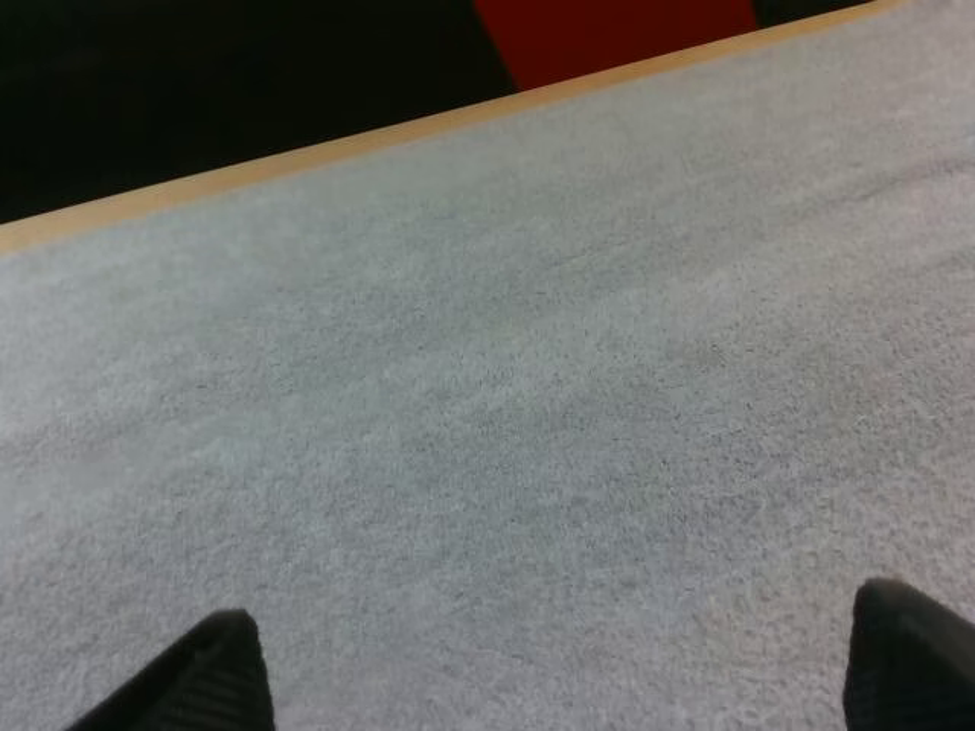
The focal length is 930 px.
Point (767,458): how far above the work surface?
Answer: 0.0 cm
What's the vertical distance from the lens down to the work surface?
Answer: 32.5 cm
